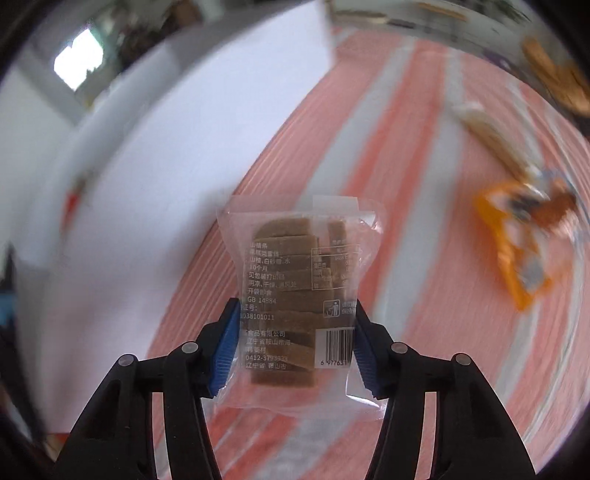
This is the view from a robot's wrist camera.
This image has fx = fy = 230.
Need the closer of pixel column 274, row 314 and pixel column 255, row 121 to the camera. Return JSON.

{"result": "pixel column 274, row 314"}

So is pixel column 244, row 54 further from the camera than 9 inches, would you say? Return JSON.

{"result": false}

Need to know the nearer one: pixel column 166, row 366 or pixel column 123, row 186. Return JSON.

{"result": "pixel column 166, row 366"}

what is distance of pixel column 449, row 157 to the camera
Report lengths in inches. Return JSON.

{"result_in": 5.1}

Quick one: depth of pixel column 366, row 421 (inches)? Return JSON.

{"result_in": 3.6}

